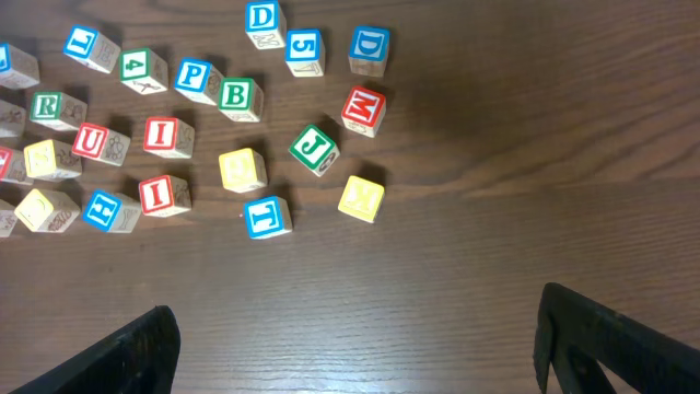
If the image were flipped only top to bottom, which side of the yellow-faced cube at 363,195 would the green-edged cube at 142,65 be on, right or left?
left
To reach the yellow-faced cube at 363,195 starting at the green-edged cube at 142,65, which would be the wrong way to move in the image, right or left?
left
